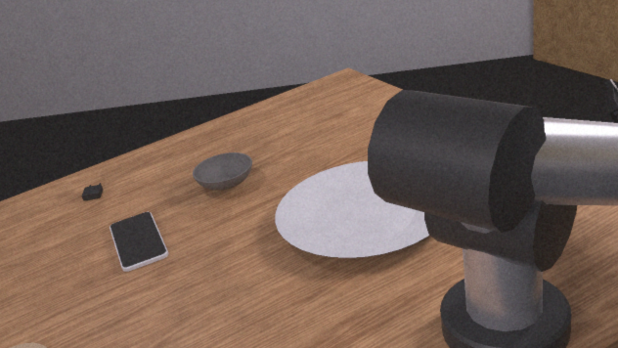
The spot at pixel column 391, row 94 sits 1432 mm from the camera.
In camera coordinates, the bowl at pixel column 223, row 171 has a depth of 1242 mm.
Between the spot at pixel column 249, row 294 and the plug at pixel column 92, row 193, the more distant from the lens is the plug at pixel column 92, row 193.
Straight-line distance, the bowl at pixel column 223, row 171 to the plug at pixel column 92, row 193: 242 mm.
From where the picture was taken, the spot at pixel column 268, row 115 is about 1444 mm away.
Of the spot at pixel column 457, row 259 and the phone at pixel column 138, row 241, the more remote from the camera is the phone at pixel column 138, row 241.
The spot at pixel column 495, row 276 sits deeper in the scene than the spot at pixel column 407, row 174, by 120 mm.
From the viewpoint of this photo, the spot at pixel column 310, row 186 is 1122 mm away.
